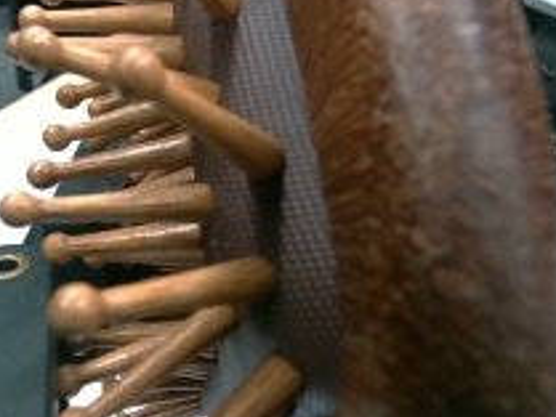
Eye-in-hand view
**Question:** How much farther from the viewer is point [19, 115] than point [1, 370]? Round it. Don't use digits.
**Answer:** fifty-four centimetres

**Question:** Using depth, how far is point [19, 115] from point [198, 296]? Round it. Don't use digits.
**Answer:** sixty-one centimetres

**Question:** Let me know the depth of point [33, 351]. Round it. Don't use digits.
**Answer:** six centimetres

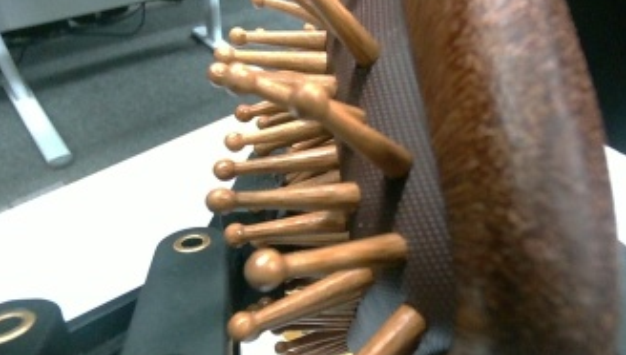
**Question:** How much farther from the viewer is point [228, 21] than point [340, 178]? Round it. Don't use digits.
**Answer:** one hundred ninety-two centimetres

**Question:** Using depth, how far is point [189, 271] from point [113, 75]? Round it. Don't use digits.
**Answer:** one hundred seventy-seven centimetres

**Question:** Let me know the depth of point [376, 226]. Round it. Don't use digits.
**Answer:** seven centimetres

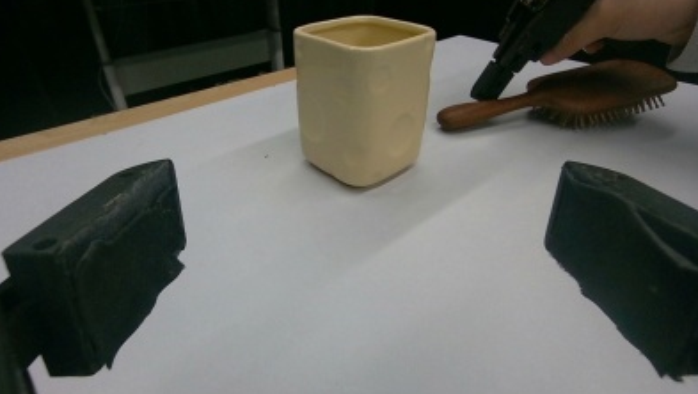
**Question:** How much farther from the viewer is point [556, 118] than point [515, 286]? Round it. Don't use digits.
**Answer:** eighteen centimetres

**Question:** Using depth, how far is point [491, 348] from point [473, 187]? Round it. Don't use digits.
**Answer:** fifteen centimetres

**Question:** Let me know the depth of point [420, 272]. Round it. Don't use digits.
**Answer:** twenty-four centimetres

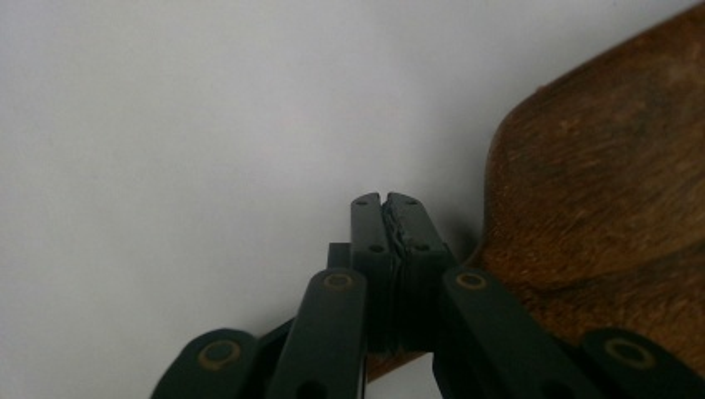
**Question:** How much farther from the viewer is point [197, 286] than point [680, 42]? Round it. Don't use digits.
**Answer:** six centimetres

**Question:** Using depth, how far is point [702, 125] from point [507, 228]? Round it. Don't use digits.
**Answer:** four centimetres

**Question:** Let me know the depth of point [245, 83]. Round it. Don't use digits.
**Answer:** twelve centimetres

